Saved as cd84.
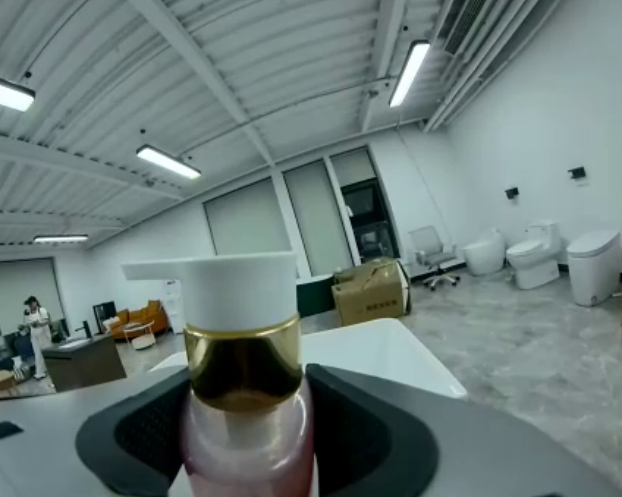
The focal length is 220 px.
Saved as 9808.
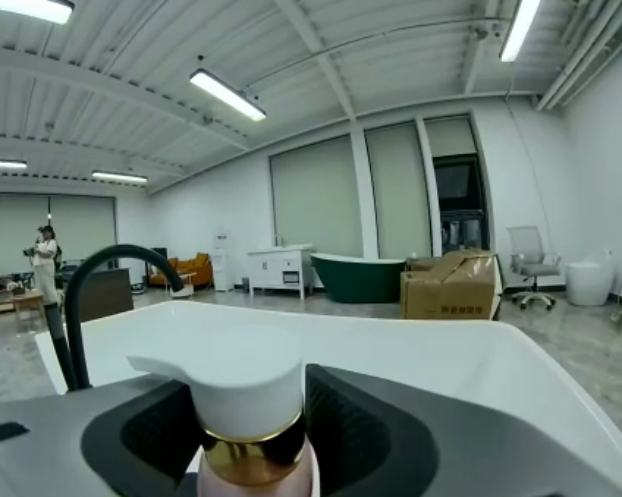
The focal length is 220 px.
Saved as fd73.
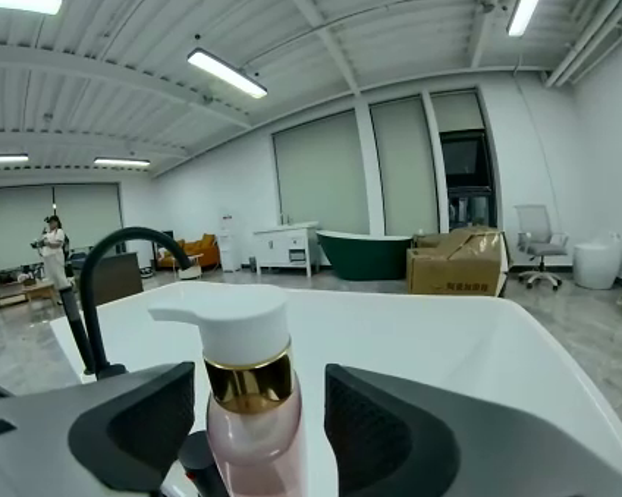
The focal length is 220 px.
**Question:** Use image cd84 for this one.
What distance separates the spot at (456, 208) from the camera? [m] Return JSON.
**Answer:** {"value_m": 3.86}

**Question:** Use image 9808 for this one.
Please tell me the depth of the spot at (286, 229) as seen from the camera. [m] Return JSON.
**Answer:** {"value_m": 4.04}

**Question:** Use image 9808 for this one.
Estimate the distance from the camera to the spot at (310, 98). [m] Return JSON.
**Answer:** {"value_m": 2.98}

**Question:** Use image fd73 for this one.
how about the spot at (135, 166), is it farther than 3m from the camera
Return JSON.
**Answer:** {"value": true}

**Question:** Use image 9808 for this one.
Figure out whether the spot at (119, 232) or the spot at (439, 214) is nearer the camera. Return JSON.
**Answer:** {"value": "spot at (439, 214)"}

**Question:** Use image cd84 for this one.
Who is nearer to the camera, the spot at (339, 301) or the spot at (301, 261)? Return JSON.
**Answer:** {"value": "spot at (339, 301)"}

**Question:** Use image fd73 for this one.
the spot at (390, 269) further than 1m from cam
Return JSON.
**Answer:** {"value": true}

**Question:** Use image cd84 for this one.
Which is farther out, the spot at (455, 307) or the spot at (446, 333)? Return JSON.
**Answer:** {"value": "spot at (455, 307)"}

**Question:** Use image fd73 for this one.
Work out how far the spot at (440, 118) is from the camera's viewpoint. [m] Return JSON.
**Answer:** {"value_m": 2.97}

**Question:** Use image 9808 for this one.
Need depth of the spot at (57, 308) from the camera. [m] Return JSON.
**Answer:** {"value_m": 0.22}

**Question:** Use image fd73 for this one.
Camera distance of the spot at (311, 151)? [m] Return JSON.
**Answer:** {"value_m": 3.75}

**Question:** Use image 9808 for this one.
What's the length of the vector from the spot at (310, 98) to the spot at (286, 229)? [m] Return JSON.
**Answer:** {"value_m": 2.17}

